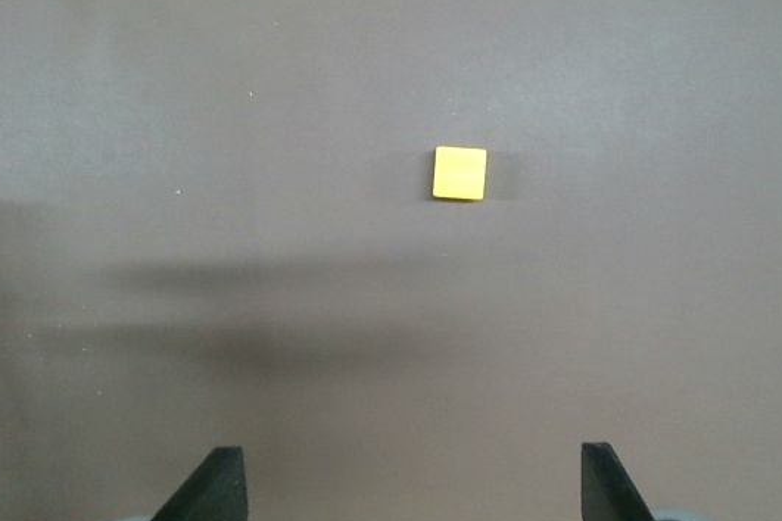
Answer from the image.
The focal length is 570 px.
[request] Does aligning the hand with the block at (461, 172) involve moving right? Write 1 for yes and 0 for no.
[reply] 1
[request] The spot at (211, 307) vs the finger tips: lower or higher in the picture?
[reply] higher
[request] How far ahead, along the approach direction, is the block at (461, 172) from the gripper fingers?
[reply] 0.415m
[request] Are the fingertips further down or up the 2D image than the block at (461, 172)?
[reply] down
